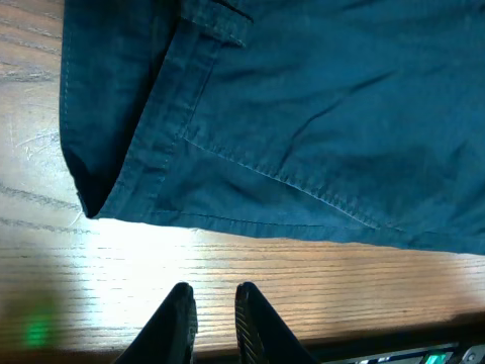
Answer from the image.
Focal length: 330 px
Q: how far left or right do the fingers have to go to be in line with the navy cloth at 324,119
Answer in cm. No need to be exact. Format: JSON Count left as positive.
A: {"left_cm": -6}
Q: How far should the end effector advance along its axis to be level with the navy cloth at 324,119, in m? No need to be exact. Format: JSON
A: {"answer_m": 0.12}
